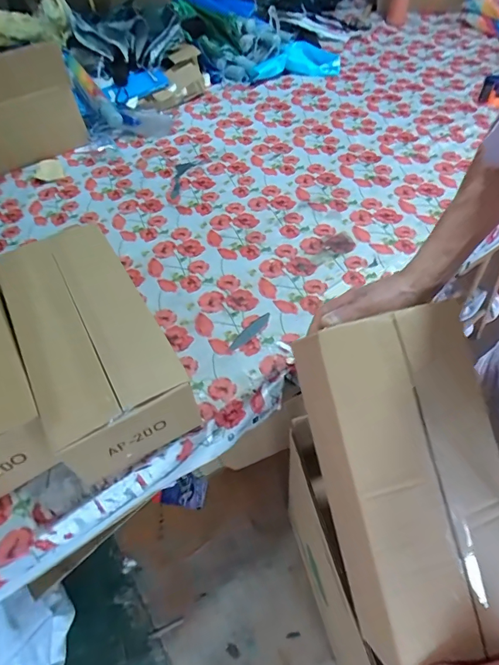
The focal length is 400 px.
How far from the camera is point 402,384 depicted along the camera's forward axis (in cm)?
42.5

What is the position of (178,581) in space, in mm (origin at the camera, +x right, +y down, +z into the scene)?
(-199, 696, 1127)

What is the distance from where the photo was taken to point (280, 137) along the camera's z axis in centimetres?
106.9

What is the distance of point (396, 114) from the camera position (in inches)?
44.20

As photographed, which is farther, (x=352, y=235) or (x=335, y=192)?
(x=335, y=192)

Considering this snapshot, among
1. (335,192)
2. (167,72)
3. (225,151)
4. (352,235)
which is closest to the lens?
(352,235)

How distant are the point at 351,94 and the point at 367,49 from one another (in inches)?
16.14

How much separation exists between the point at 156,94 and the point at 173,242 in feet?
2.059

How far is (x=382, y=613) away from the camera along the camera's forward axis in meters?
0.457

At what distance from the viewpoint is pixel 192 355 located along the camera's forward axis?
0.635 m

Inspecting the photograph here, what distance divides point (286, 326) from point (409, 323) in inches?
9.83

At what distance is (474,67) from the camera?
1283 mm

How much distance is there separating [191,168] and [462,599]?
37.70 inches

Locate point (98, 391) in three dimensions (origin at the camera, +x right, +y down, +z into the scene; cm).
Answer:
(-32.5, 12.6, 86.6)

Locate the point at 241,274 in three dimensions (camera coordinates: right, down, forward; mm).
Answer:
(-16, -107, 746)

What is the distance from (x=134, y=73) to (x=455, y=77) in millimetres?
972

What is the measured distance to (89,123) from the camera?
109.3 cm

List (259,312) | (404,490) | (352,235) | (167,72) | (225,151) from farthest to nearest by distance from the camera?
(167,72), (225,151), (352,235), (259,312), (404,490)

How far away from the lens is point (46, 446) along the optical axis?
1.638ft

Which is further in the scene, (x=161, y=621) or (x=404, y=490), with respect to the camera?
(x=161, y=621)

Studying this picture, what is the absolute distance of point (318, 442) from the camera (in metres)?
0.523

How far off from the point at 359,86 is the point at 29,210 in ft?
3.396
